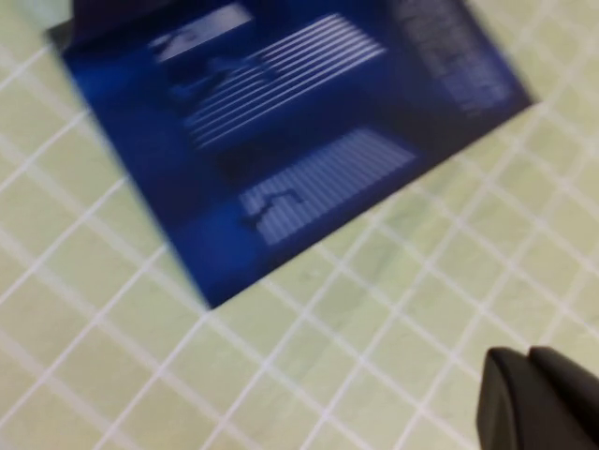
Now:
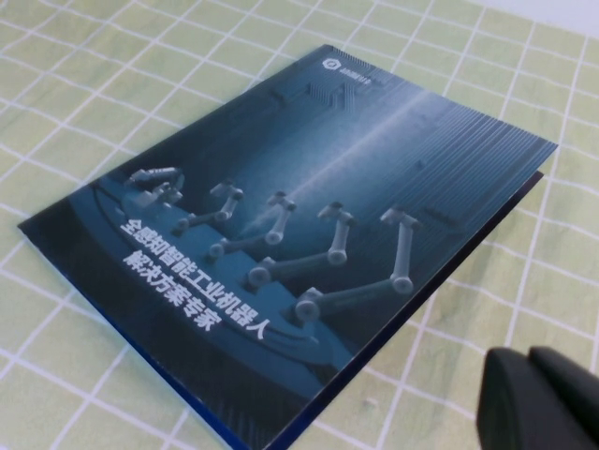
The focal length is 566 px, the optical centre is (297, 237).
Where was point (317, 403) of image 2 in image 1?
[269, 266]
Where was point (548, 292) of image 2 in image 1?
[489, 216]
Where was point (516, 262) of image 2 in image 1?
[472, 183]
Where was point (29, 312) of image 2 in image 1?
[37, 126]
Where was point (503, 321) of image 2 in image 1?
[441, 232]
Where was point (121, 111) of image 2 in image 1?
out of view
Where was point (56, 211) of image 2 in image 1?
[70, 29]
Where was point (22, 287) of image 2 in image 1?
[32, 100]
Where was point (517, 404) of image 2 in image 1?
on the gripper
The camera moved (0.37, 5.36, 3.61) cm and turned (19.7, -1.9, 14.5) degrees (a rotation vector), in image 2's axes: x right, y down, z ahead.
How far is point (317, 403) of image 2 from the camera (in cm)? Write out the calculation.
Match in image 1: (269, 266)
Lens distortion: small
Corrected for the turn = (269, 266) rotated by (-19.7, 1.9, -14.5) degrees = (321, 475)
Parallax in y = 475 - 403 = 72 px
Pixels from centre = 475 - 237 = 238 px
Depth = (focal length * move down - pixels from centre * move ahead) / parallax = (566 * 5.36 - 238 * 3.61) / 72 = (3033.76 - 859.18) / 72 = 2174.58 / 72 = 30.2 cm
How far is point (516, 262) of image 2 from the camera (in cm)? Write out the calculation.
Match in image 1: (472, 183)
Lens distortion: small
Corrected for the turn = (472, 183) rotated by (-19.7, 1.9, -14.5) degrees = (501, 333)
Parallax in y = 333 - 262 = 71 px
Pixels from centre = 333 - 237 = 96 px
Depth = (focal length * move down - pixels from centre * move ahead) / parallax = (566 * 5.36 - 96 * 3.61) / 71 = (3033.76 - 346.56) / 71 = 2687.2 / 71 = 37.8 cm
